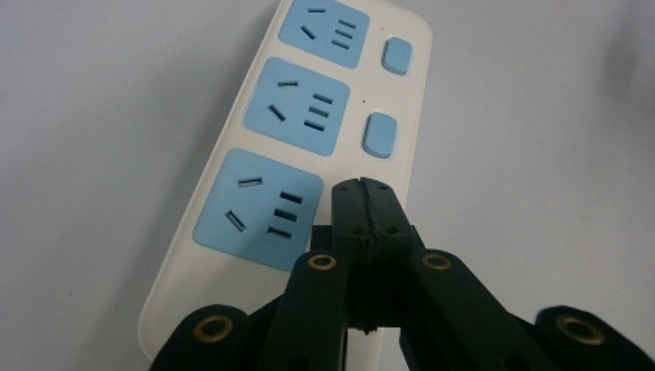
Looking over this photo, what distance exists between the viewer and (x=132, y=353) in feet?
0.367

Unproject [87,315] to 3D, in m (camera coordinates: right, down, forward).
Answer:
(-0.081, 0.044, 0.112)

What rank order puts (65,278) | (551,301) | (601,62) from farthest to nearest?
(601,62) → (551,301) → (65,278)

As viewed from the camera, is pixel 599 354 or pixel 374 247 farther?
pixel 374 247

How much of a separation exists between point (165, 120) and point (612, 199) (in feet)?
0.793

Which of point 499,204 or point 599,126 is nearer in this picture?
point 499,204

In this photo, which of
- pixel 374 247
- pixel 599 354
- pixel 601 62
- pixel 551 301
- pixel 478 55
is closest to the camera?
pixel 599 354

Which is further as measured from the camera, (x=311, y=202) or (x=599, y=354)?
(x=311, y=202)

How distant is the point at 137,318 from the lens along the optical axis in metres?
0.115

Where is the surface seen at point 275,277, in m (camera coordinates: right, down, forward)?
(-0.016, 0.028, 0.104)

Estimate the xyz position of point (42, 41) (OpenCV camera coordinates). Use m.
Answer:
(-0.119, -0.060, 0.140)

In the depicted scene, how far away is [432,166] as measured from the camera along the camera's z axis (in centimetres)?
16.8

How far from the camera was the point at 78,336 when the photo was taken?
0.110m

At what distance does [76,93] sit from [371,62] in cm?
12.2

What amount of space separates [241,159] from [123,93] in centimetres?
7.0

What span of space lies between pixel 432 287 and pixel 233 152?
0.255 feet

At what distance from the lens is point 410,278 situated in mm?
71

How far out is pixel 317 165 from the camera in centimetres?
12.0

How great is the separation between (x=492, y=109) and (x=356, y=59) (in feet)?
0.321

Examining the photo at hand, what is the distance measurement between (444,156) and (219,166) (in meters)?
0.114

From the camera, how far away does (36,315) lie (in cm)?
10.9

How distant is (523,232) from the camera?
0.556 feet

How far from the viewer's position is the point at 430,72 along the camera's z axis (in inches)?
7.47
